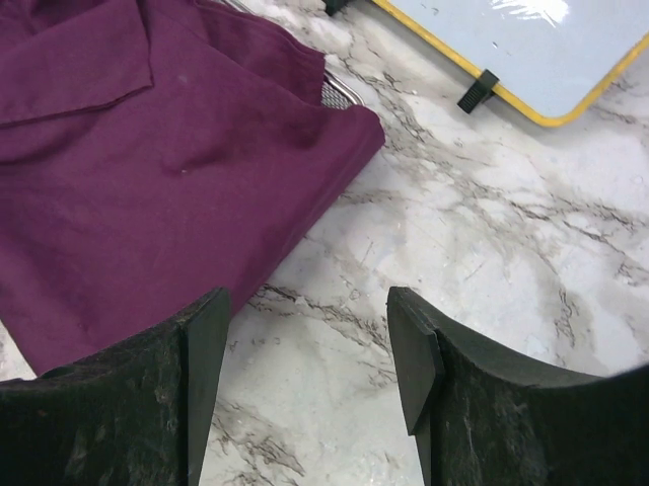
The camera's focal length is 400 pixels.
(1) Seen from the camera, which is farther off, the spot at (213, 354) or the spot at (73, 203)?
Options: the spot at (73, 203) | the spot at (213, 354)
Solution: the spot at (73, 203)
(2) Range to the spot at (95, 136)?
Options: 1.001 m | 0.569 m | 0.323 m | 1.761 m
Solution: 0.323 m
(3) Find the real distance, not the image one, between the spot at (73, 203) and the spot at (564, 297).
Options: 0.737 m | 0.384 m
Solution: 0.384 m
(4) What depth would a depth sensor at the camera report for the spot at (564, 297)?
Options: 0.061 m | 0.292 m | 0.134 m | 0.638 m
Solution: 0.292 m
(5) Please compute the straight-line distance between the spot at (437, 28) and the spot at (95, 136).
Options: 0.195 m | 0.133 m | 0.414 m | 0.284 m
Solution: 0.284 m
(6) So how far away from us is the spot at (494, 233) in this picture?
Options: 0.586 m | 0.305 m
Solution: 0.305 m
